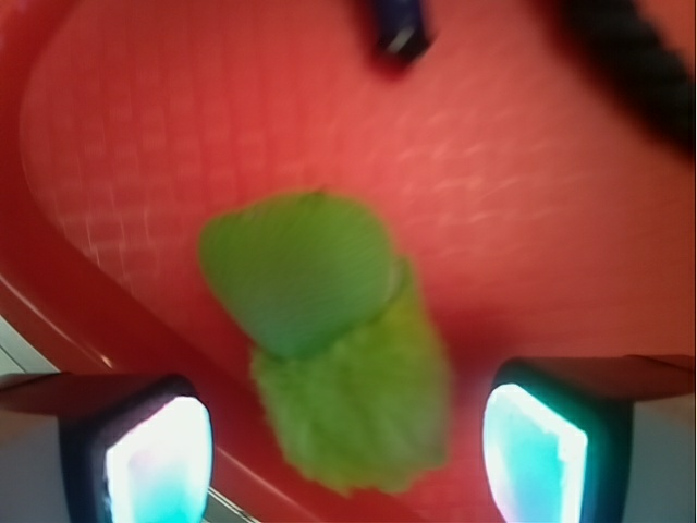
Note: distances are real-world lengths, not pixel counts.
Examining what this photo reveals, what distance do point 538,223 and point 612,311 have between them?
3.3 cm

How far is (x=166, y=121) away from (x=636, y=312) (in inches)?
5.32

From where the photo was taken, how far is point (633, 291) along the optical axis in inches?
3.64

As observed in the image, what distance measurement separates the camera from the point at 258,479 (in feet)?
0.271

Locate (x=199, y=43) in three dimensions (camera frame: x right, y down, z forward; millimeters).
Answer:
(-32, -55, 85)

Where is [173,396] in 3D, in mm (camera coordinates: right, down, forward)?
(-29, 24, 66)

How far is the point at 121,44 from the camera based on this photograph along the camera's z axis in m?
0.085

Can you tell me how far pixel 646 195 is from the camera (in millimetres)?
90

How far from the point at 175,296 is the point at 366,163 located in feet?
0.194

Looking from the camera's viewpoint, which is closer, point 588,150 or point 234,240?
point 234,240

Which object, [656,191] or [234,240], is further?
[656,191]

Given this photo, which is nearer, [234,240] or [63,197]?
[234,240]

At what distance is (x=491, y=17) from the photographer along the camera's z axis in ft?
0.278

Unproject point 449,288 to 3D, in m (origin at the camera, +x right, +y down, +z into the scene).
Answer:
(0.030, 0.005, 0.092)

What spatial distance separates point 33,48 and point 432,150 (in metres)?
0.106

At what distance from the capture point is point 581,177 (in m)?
0.089

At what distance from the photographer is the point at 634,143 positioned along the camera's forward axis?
0.088 meters

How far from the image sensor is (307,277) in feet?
0.218

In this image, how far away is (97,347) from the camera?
0.270 ft

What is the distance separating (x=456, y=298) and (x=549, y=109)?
0.175ft

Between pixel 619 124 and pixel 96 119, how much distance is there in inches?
5.33
